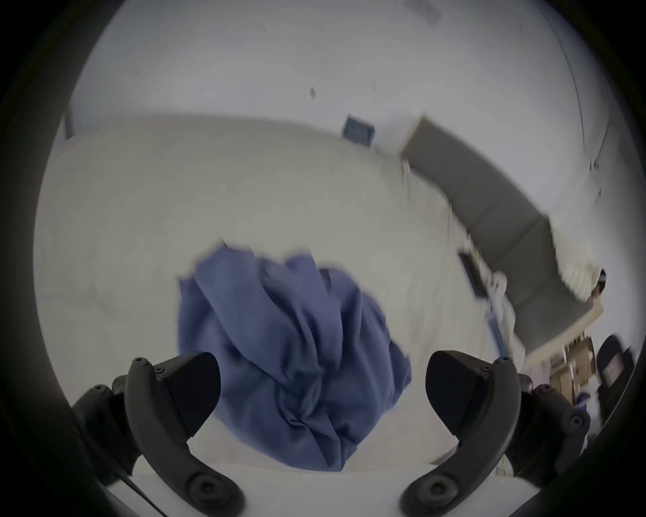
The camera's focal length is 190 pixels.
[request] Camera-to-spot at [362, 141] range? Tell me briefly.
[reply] I'd say 95.0 cm.
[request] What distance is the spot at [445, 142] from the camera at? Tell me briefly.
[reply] About 64.6 cm from the camera.
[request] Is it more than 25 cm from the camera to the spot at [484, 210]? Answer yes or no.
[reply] yes
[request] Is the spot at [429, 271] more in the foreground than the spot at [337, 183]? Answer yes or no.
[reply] yes
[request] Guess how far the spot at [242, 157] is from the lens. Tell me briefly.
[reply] I'd say 38.1 cm.
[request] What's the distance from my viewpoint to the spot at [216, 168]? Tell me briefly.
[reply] Around 32.4 cm.
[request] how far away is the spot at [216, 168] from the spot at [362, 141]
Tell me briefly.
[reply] That's roughly 91.0 cm.
